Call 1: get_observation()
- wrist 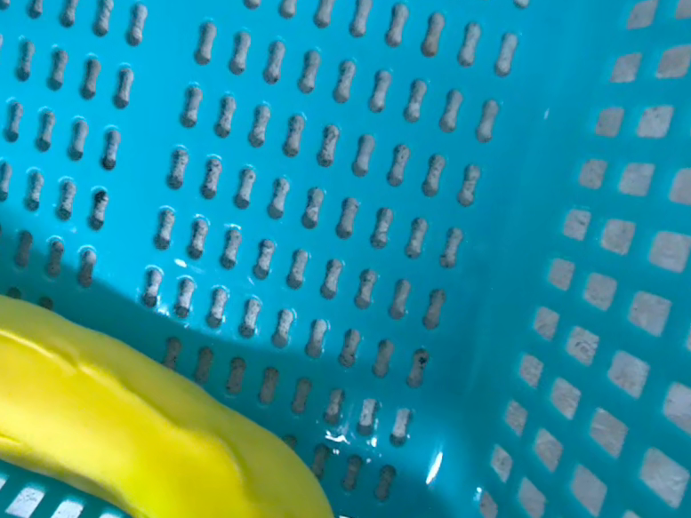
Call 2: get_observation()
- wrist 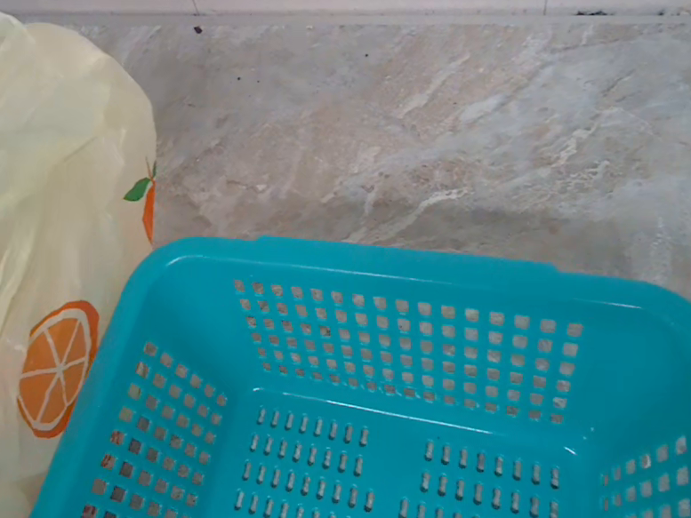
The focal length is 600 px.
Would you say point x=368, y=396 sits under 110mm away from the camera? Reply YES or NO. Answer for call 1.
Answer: NO
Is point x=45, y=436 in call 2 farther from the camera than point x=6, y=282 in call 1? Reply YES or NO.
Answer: YES
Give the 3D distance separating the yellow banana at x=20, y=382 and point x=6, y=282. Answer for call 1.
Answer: 43mm
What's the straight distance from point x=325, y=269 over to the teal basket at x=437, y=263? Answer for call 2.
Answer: 52mm
